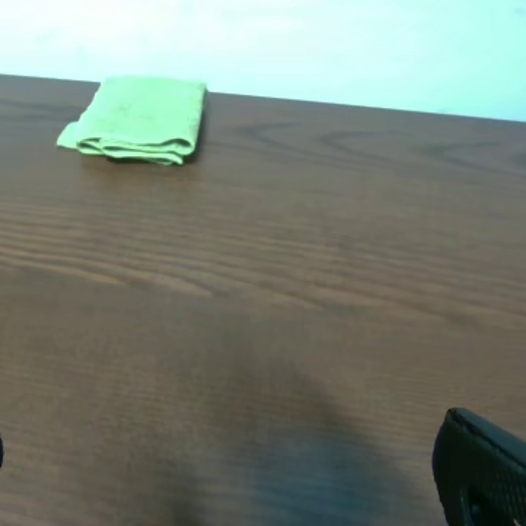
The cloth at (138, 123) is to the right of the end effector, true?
Nope.
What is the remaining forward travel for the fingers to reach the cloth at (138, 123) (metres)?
Estimated 0.40 m.
